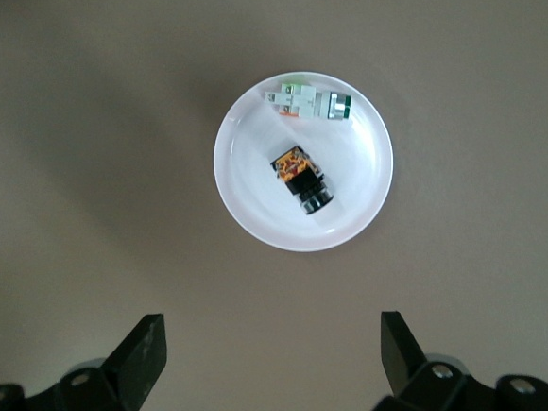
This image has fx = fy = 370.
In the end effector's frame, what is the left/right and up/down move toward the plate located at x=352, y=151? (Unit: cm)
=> Shift 7.1 cm right and 7.0 cm up.
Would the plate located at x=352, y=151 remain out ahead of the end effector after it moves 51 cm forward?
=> no
